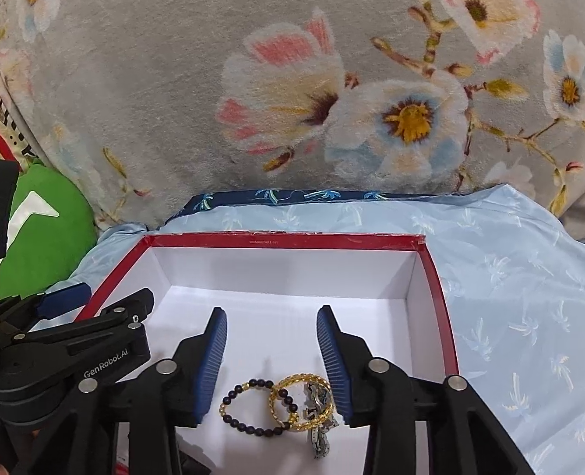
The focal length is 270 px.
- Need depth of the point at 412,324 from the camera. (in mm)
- Around 250 mm.
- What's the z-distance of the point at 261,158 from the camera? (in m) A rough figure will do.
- Around 0.39 m.
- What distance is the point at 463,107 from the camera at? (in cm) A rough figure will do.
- Around 28 cm.
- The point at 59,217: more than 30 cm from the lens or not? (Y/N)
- Y.
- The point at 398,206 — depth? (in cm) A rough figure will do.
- Around 36 cm.
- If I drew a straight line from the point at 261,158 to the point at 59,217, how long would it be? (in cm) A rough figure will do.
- Around 45 cm.
